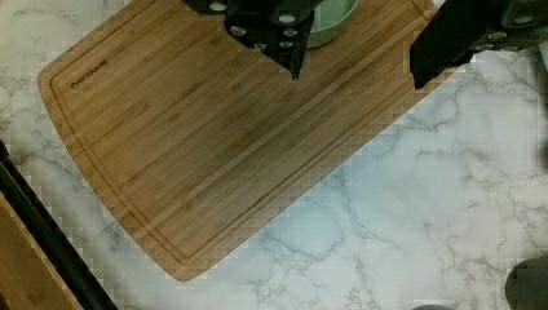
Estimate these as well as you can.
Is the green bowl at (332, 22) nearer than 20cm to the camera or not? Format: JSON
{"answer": false}

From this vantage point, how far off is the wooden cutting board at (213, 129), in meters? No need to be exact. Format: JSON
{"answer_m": 0.44}

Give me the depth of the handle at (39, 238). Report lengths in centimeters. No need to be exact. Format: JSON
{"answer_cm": 36}

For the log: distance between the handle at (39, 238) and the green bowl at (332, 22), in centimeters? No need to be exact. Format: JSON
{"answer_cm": 35}

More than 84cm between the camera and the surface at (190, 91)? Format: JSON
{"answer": false}

